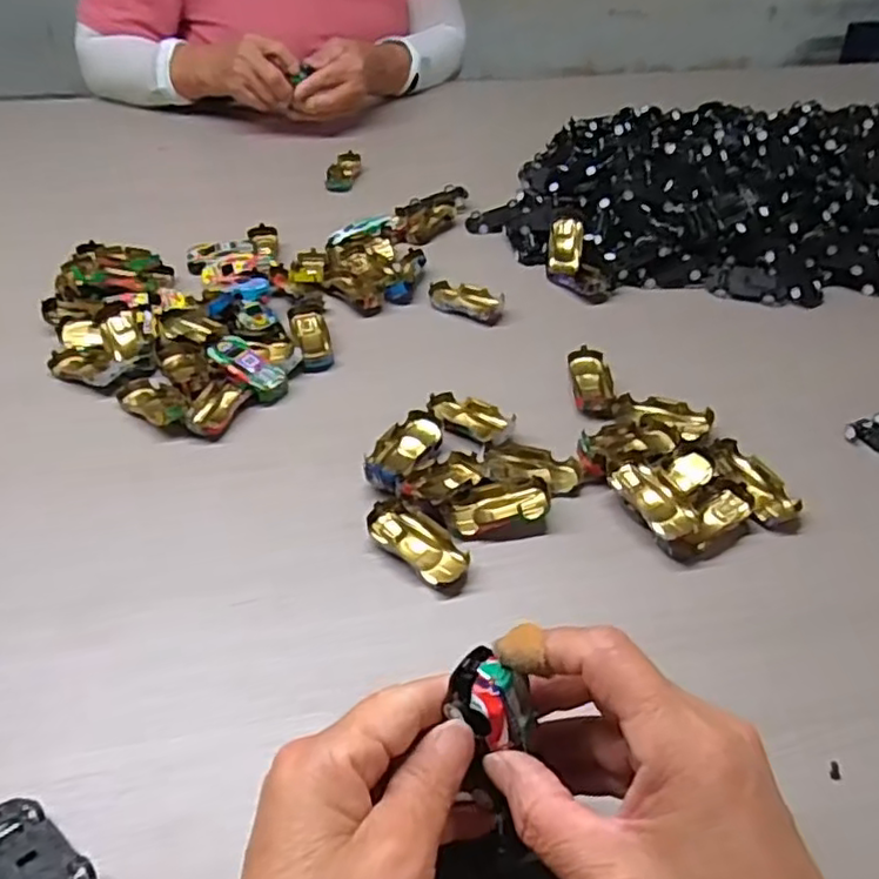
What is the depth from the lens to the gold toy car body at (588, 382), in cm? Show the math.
Edge pixels: (585, 345), (602, 419)
Actual size across the view ≈ 5.5 cm
Size in pixels = √((602 − 585)² + (419 − 345)²) = 76 px
Focal length ≈ 740 px
Depth = focal length × actual size ÷ size in pixels = 740 × 5.5 ÷ 76 = 53.6 cm
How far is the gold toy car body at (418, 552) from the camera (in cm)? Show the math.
Edge pixels: (372, 508), (465, 580)
Actual size across the view ≈ 6.8 cm
Size in pixels = √((465 − 372)² + (580 − 508)²) = 118 px
Depth = focal length × actual size ÷ size in pixels = 740 × 6.8 ÷ 118 = 42.6 cm
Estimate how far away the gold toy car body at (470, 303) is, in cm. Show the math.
Edge pixels: (428, 289), (503, 312)
Actual size across the view ≈ 6.5 cm
Size in pixels = √((503 − 428)² + (312 − 289)²) = 78 px
Depth = focal length × actual size ÷ size in pixels = 740 × 6.5 ÷ 78 = 61.7 cm
